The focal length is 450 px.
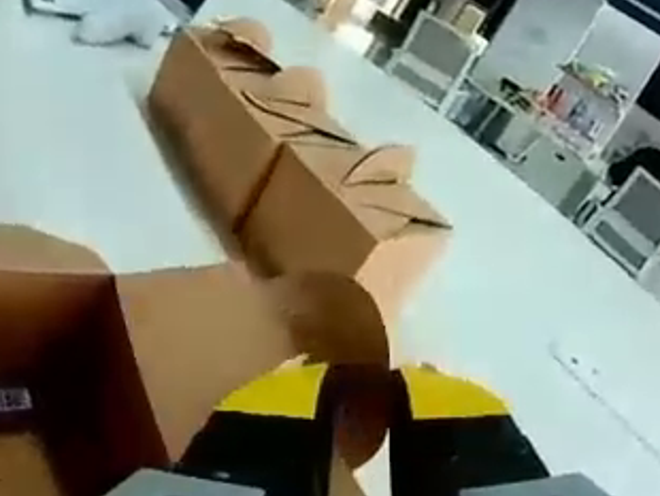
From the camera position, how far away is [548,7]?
4.171m

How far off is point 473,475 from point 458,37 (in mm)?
2865

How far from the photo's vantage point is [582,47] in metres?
3.377

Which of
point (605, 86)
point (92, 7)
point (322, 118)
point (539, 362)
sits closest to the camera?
point (322, 118)

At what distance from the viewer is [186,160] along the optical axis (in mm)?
363

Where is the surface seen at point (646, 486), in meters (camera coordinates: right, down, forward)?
(0.279, 0.244, 0.298)

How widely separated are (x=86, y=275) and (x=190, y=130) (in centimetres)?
24.8

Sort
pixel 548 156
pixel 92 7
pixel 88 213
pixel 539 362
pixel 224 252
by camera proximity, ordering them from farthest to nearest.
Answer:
pixel 548 156 → pixel 92 7 → pixel 539 362 → pixel 224 252 → pixel 88 213

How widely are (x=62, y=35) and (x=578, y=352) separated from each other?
2.264 feet

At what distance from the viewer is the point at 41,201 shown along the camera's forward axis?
243 millimetres

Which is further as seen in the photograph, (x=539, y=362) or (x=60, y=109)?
(x=539, y=362)

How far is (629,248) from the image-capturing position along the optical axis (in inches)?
86.58

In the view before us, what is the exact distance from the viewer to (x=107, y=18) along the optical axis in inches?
16.93

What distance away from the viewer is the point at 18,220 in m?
0.221

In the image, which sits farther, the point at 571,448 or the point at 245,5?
the point at 245,5

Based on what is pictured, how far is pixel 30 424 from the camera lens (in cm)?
14.5

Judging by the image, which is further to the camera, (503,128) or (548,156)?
(503,128)

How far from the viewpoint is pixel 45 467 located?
0.446ft

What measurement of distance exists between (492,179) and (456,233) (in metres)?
0.384

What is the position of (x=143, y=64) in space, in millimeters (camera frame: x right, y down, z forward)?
(-220, -201, 456)

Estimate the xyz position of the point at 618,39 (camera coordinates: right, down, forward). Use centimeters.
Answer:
(265.6, -180.0, 315.8)

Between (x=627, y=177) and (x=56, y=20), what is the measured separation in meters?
2.661

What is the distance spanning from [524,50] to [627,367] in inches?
194.15
